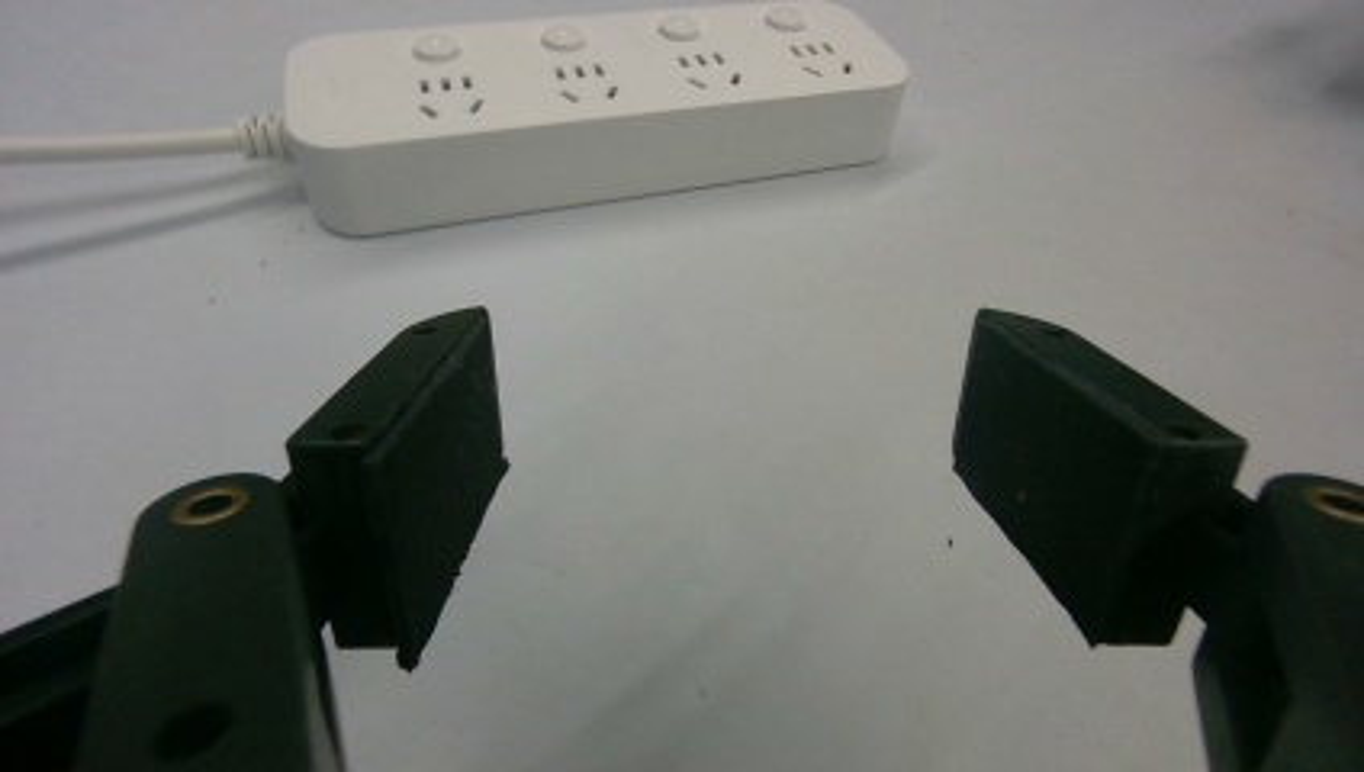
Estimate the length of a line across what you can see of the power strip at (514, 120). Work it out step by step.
Actual size ≈ 19.2 cm
Edge pixels: (292, 140), (900, 87)
Size in the image = √((900 − 292)² + (140 − 87)²) = 610 px
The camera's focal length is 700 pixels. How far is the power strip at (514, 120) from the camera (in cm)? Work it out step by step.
Distance from the camera = focal length × actual size ÷ size in the image = 700 × 19.2 ÷ 610 = 22.0 cm
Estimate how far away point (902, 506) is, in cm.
17.1
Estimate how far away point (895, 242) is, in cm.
23.5
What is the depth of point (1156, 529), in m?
0.075
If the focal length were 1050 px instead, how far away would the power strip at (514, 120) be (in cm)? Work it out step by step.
Distance from the camera = focal length × actual size ÷ size in the image = 1050 × 19.2 ÷ 610 = 33.0 cm
